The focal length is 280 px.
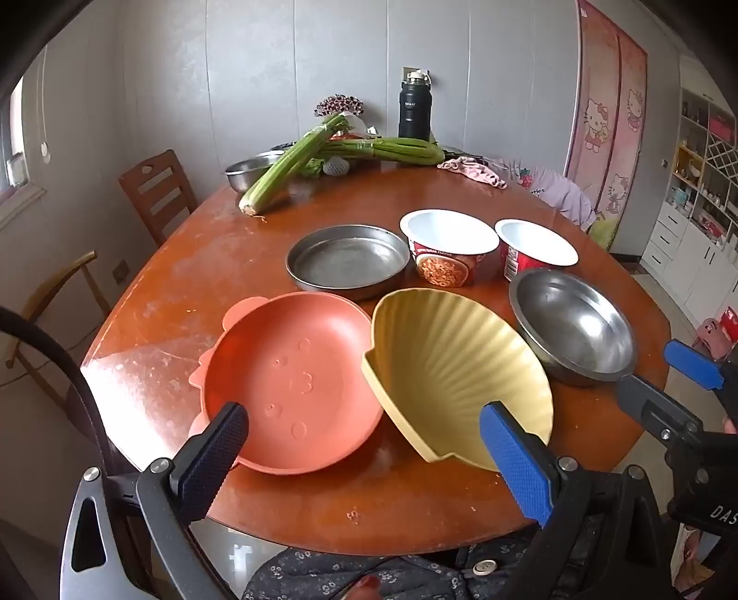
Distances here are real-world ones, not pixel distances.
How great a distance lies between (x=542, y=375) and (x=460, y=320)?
3.28 inches

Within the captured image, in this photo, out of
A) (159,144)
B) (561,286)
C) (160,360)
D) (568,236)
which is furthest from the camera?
(159,144)

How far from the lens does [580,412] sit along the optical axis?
0.589 feet

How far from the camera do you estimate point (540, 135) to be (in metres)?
1.107

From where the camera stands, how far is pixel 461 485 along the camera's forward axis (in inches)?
6.01

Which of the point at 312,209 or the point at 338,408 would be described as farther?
the point at 312,209

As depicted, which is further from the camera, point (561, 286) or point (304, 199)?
point (304, 199)

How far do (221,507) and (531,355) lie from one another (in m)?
0.251

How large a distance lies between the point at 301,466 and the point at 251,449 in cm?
4.0

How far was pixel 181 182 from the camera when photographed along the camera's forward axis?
3.336ft

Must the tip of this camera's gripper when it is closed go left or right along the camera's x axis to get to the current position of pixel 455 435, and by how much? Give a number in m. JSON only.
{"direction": "right", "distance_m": 0.056}

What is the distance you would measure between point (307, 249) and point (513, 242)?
0.882ft

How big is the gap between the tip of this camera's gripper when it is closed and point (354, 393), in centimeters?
6.9

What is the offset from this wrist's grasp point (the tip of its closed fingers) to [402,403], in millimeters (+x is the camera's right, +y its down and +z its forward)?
(23, 14, 36)

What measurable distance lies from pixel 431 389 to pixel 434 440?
4.9 centimetres

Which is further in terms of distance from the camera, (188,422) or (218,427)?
(188,422)

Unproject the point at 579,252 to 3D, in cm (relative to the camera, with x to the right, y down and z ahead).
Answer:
(37.2, -12.2, 37.9)

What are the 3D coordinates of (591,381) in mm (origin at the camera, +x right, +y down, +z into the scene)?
(169, 44, 159)

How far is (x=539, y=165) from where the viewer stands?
43.22 inches

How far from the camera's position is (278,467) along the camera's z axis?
139 mm

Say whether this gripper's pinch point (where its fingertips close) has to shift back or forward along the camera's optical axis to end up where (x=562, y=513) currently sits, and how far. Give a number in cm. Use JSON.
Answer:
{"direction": "back", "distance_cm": 8.6}

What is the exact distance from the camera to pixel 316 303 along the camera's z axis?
0.804ft

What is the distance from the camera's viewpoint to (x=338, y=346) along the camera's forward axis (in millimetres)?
232

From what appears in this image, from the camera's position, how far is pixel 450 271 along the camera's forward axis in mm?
278

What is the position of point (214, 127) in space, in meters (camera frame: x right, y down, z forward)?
(-0.685, -0.885, 0.920)

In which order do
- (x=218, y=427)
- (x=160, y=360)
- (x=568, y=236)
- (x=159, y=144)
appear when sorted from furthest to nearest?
(x=159, y=144) → (x=568, y=236) → (x=160, y=360) → (x=218, y=427)

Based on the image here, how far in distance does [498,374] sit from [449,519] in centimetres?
11.6
